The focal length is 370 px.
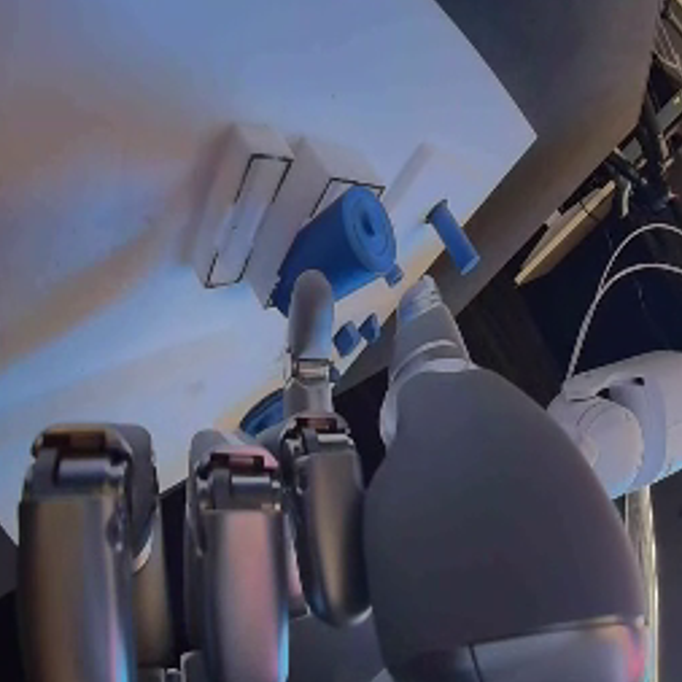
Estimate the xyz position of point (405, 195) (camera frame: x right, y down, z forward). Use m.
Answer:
(0.039, -0.072, 0.216)

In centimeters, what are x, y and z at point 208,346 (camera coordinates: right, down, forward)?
(-7.8, 0.2, 20.8)

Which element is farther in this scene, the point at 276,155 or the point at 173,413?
the point at 173,413

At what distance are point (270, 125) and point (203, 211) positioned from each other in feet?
0.118

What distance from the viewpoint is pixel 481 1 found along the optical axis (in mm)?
130

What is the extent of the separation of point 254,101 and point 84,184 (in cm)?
5.7

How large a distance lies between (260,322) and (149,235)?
0.111 m

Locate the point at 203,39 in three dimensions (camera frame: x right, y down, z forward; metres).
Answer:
(-0.038, -0.067, 0.084)

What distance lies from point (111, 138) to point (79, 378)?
9.9cm

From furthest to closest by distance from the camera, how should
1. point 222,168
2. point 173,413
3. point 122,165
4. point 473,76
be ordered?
point 173,413, point 473,76, point 222,168, point 122,165

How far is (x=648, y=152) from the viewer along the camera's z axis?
0.573 meters

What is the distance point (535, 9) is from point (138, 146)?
7.76 inches

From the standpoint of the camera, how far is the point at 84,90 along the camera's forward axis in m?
0.072

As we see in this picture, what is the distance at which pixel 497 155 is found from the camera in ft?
0.851

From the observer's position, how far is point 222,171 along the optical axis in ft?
0.394

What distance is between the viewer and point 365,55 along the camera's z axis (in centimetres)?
12.2

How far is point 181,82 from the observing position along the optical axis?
0.295ft

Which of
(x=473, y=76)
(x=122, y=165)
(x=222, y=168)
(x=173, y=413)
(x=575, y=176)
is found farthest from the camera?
(x=575, y=176)

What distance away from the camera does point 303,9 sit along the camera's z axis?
95 mm

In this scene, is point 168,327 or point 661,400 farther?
point 661,400

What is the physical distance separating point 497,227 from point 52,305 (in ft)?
1.526

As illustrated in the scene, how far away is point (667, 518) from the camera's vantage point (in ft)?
5.862

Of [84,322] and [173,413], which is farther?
[173,413]
